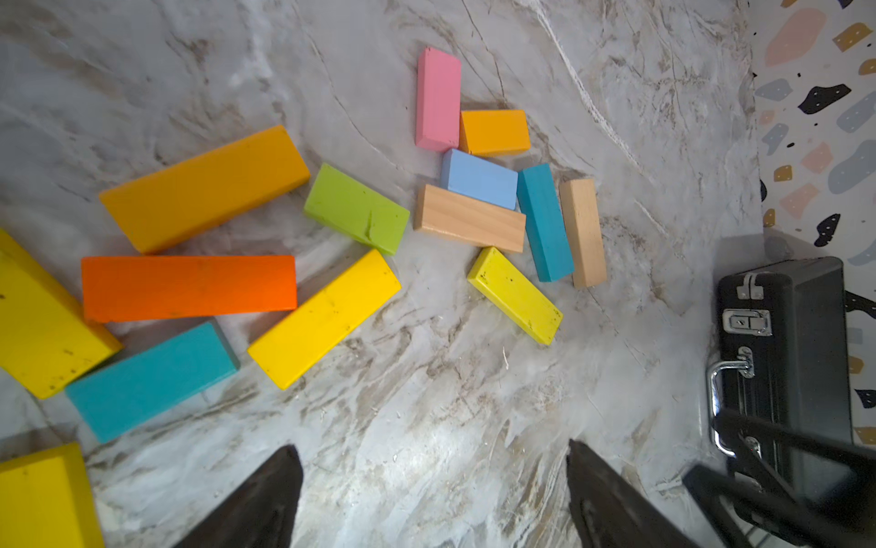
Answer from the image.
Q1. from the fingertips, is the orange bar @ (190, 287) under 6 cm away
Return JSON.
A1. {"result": false}

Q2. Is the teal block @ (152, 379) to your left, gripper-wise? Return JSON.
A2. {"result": true}

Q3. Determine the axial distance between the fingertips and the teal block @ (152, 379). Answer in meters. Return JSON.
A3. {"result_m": 0.052}

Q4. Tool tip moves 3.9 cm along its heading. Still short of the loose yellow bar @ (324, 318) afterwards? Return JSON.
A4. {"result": true}

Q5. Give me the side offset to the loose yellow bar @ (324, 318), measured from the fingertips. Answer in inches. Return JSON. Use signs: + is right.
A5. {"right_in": -2.5}

